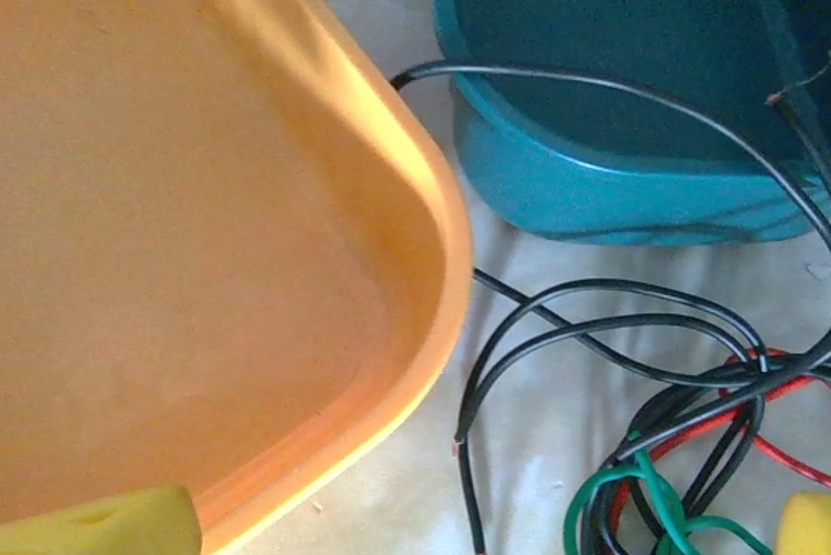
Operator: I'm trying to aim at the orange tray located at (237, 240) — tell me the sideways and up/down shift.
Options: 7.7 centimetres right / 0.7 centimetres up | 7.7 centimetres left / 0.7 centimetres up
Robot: 7.7 centimetres left / 0.7 centimetres up
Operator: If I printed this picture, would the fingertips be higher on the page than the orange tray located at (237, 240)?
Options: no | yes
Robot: no
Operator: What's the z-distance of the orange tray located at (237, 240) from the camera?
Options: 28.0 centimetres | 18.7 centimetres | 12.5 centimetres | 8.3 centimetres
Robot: 18.7 centimetres
